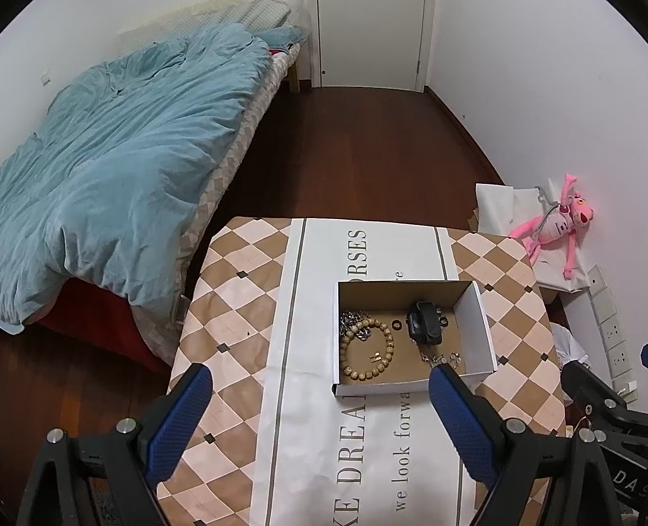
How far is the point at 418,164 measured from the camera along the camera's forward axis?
1354 millimetres

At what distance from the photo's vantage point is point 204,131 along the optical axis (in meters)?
0.524

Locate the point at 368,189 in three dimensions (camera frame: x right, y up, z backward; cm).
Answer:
(19.7, 32.6, -122.3)

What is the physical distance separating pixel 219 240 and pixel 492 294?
454 millimetres

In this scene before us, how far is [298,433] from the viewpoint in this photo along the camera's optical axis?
0.286 m

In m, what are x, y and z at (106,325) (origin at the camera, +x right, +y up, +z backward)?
(-0.443, -0.118, -0.450)

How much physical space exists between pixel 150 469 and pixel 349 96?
7.490 ft

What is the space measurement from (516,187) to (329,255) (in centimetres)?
110.2

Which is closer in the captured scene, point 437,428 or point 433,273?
point 437,428

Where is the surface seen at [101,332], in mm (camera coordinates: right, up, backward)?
(-489, -141, -476)

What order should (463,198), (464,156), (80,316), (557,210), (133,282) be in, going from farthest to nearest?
(464,156), (463,198), (557,210), (80,316), (133,282)

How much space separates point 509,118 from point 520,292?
109.7cm

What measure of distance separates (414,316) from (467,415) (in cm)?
27.7

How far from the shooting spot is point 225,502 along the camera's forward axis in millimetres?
230

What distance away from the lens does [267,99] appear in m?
0.982

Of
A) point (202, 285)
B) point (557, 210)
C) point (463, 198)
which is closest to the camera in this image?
point (202, 285)

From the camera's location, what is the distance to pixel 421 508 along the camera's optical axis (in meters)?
0.222

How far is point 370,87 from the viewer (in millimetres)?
2039

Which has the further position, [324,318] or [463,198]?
[463,198]

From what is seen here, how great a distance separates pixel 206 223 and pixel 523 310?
0.609 metres

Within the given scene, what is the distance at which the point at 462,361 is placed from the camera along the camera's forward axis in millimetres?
330

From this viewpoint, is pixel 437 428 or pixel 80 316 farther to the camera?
pixel 80 316

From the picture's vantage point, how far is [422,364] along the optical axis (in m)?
0.333
